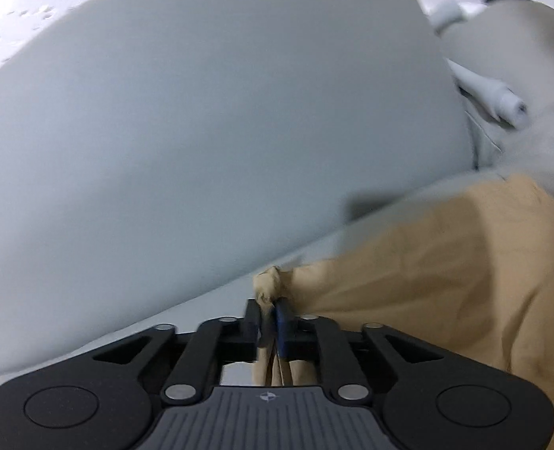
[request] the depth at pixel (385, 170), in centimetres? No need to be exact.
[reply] Approximately 24 centimetres
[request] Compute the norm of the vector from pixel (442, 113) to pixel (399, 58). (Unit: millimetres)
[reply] Approximately 67 millimetres
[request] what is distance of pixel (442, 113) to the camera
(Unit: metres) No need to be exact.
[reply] Approximately 0.24 metres
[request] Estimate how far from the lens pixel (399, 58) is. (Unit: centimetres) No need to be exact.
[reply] Approximately 22 centimetres
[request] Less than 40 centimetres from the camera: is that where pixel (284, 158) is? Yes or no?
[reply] Yes
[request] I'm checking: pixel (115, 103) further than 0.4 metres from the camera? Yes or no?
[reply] No
